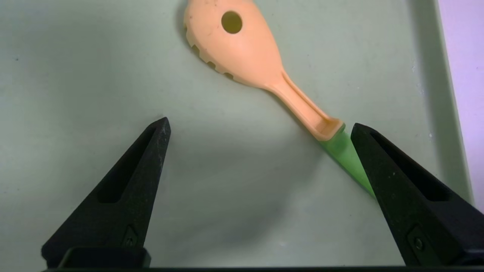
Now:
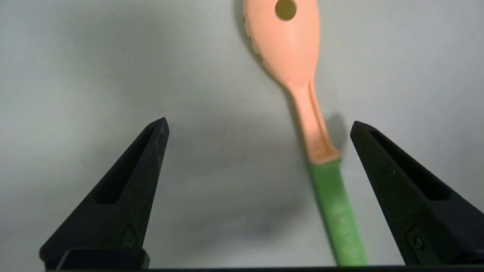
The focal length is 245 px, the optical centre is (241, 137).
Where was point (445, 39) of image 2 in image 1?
[350, 53]
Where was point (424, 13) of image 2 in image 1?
[330, 29]
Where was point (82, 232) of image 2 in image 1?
on the gripper
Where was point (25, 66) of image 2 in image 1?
out of view
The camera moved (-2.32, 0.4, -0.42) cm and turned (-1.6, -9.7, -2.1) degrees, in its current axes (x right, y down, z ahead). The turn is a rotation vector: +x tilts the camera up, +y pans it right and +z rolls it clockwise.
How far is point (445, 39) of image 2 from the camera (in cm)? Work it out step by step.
Match in image 1: (350, 53)
Lens distortion: small
With the camera's turn undone = (350, 53) rotated by (1.6, 9.7, 2.1) degrees = (409, 42)
Parallax in x = 409 - 445 = -36 px
Pixels from centre = 409 - 241 = 168 px
Depth = (focal length * move right - pixels from centre * move ahead) / parallax = (245 * (-2.32) - 168 * (-0.42)) / (-36) = (-568.4 - (-70.56)) / (-36) = -497.84 / (-36) = 13.8 cm
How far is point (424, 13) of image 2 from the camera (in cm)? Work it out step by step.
Match in image 1: (330, 29)
Lens distortion: small
With the camera's turn undone = (330, 29) rotated by (1.6, 9.7, 2.1) degrees = (387, 16)
Parallax in x = 387 - 424 = -37 px
Pixels from centre = 387 - 241 = 146 px
Depth = (focal length * move right - pixels from centre * move ahead) / parallax = (245 * (-2.32) - 146 * (-0.42)) / (-37) = (-568.4 - (-61.32)) / (-37) = -507.08 / (-37) = 13.7 cm
